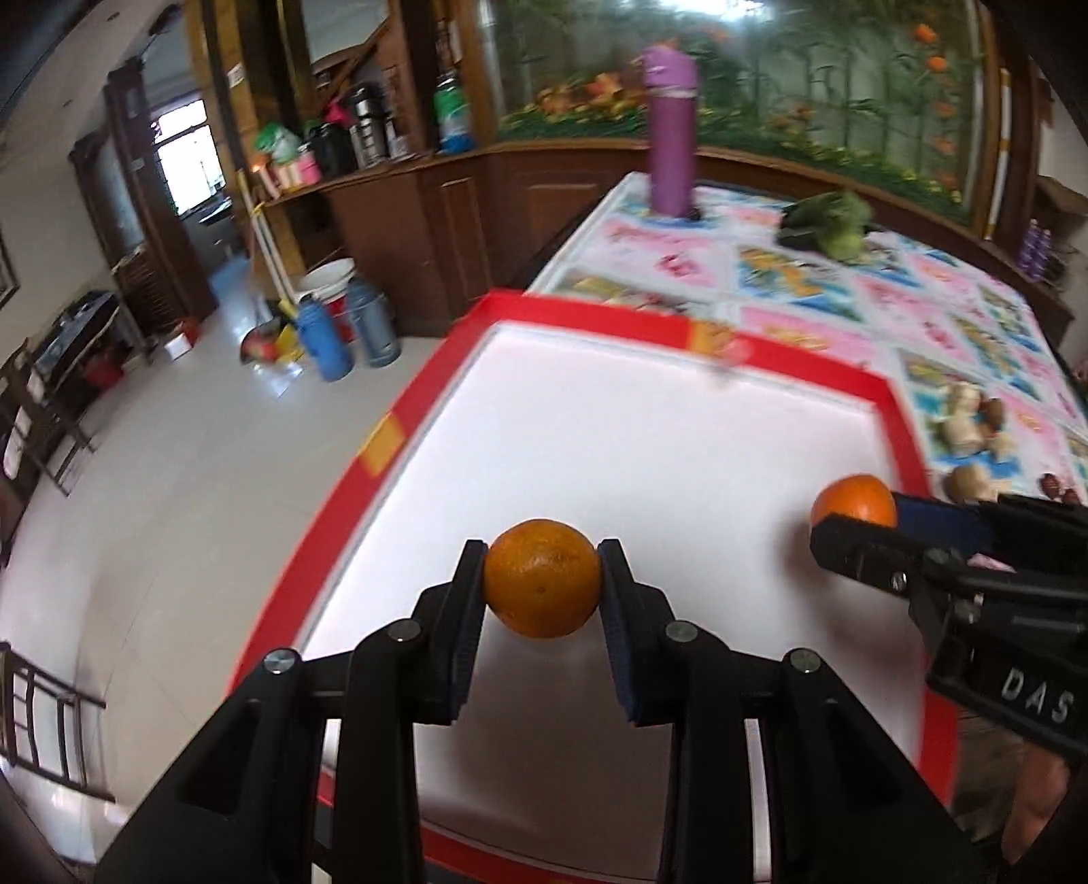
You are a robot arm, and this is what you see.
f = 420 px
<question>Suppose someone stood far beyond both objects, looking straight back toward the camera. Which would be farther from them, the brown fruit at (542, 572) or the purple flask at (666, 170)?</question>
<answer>The brown fruit.</answer>
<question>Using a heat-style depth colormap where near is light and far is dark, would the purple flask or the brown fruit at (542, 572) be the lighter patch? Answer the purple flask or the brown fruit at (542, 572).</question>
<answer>The brown fruit.</answer>
